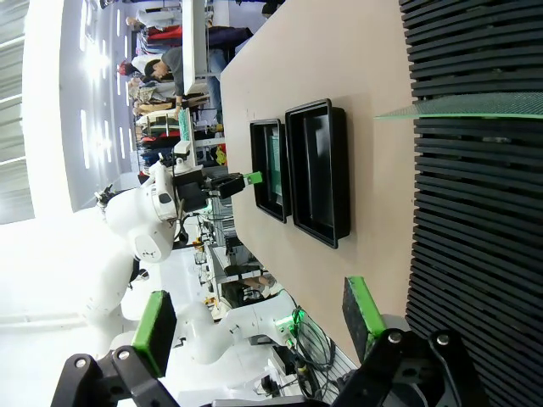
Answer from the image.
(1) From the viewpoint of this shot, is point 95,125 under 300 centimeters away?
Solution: no
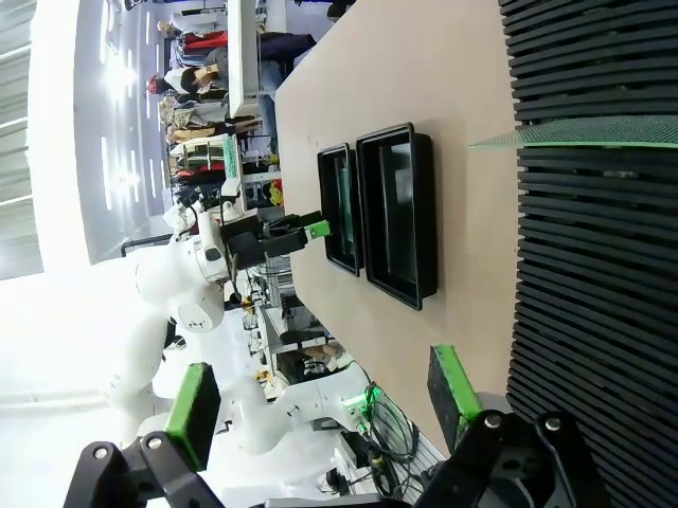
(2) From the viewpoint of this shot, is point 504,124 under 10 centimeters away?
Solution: no
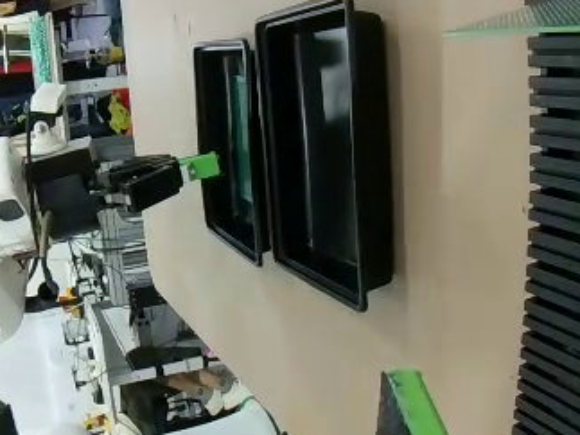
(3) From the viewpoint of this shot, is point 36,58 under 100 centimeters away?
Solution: no
